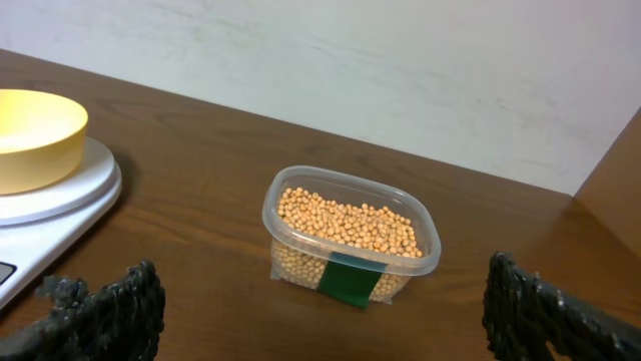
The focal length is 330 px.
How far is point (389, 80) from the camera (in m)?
0.572
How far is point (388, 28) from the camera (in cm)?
53.1
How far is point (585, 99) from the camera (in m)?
0.574
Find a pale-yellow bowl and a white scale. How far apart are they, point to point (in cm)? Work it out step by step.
Pale-yellow bowl: at (43, 118), depth ≈ 31.1 cm
White scale: at (47, 215), depth ≈ 26.1 cm
Difference across the image ≈ 9.9 cm
Depth difference = 31.1 - 26.1 = 5.0 cm
Distance = √(difference across the image² + depth difference²) = √(9.9² + 5.0²) = 11.1 cm
